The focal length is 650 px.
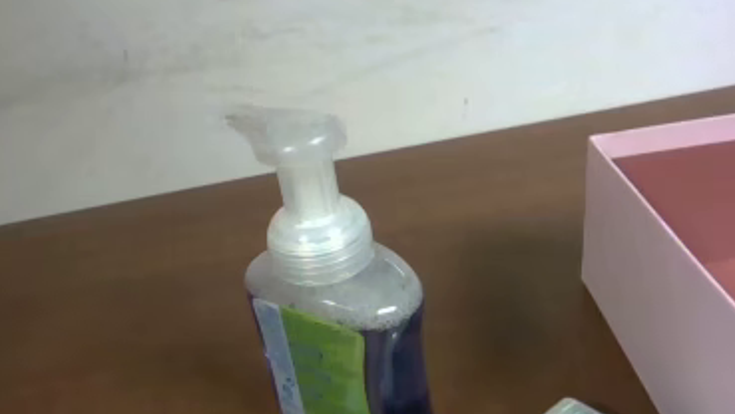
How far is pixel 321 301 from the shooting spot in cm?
25.0

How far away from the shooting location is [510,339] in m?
0.369

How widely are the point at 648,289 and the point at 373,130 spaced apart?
0.364m

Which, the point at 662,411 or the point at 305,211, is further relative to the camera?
the point at 662,411

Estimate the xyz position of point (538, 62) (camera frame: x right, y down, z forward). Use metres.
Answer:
(0.150, -0.128, 0.620)

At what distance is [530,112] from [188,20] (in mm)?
326

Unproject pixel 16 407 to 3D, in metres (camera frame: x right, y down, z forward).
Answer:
(-0.216, 0.123, 0.364)

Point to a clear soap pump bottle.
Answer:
(339,329)

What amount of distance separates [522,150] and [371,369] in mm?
377

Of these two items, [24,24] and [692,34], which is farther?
[692,34]

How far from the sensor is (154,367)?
384mm

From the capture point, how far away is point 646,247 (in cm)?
29.7

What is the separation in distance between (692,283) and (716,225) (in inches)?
6.27

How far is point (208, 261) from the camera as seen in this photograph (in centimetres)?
49.3

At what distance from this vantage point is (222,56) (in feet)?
1.912

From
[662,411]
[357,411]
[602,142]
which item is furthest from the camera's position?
[602,142]

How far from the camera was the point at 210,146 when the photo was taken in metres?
0.617

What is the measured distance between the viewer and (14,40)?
552 millimetres
